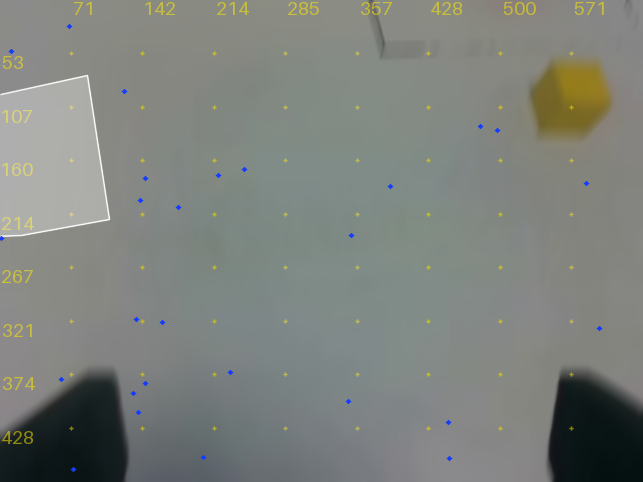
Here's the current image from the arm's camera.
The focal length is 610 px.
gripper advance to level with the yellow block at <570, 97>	35 centimeters
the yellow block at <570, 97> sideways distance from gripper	18 centimeters right
